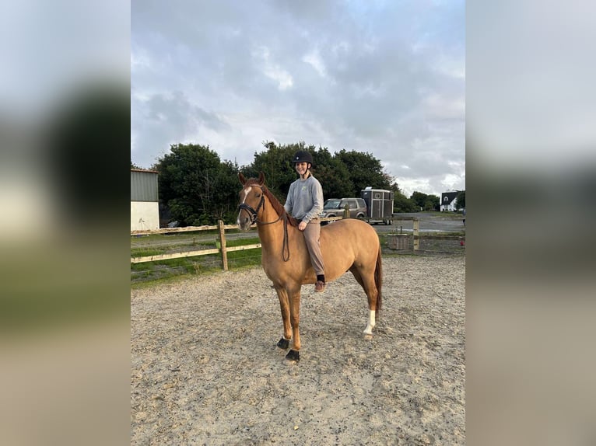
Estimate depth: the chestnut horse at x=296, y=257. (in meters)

4.027 m

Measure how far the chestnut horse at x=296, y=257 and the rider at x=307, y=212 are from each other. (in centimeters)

52.8 cm

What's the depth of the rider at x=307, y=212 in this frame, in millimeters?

4125 mm

